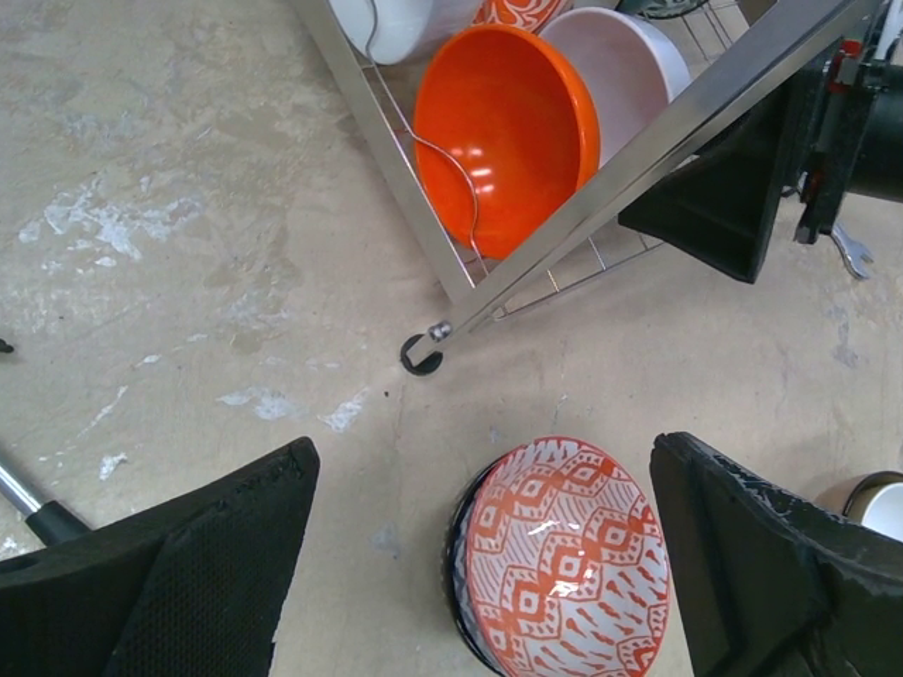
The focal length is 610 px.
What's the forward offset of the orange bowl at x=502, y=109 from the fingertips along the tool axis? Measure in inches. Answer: Around 8.2 in to go.
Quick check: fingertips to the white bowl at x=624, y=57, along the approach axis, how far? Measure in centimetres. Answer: 24.0 cm along the approach axis.
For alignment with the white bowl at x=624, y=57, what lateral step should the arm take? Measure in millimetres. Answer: Best guess: 59 mm to the right.
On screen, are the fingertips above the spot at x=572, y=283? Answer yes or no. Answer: No.
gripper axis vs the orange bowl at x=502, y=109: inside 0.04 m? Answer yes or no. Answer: Yes.
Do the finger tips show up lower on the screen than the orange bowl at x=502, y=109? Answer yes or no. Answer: Yes.
